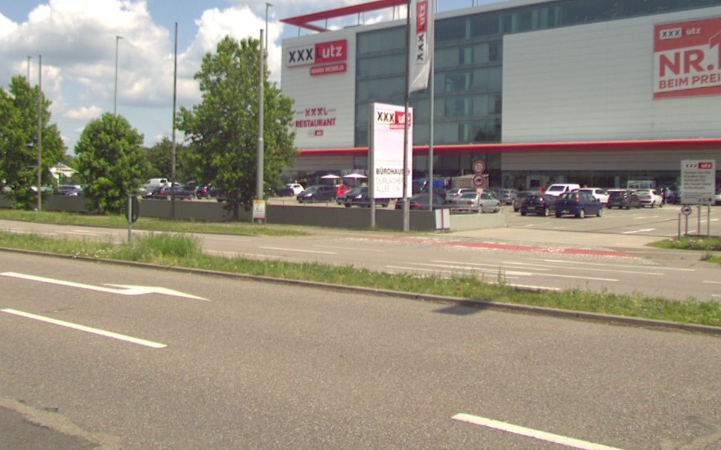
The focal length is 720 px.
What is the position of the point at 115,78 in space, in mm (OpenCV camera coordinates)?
(-20048, -11641, 56880)

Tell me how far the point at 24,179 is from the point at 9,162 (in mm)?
1661

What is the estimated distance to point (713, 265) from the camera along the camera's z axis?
19725mm

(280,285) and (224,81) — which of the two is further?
(224,81)

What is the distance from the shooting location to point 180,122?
39.3 metres

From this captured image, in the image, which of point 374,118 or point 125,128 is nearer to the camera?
point 374,118

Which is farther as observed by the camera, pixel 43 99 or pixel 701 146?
pixel 701 146

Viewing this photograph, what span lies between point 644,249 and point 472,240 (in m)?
6.45

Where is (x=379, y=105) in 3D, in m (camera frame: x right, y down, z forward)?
(0.82, -5.29, 32.66)

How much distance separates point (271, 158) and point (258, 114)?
7.98 feet

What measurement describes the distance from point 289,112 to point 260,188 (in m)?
5.36

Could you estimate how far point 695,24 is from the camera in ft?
259

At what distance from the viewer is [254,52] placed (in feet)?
127

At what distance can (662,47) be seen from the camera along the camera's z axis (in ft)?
266

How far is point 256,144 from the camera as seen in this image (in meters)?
36.6

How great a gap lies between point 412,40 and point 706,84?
195ft

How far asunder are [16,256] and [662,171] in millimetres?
78603

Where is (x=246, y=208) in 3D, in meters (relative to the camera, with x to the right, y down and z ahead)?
(-6.46, -0.88, 40.20)

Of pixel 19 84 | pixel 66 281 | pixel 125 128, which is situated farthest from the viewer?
pixel 19 84

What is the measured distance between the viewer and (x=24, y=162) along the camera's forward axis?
179 ft

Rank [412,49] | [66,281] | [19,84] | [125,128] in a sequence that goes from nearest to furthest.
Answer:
[66,281], [412,49], [125,128], [19,84]

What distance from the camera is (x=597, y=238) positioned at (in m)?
30.3

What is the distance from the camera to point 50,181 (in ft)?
187
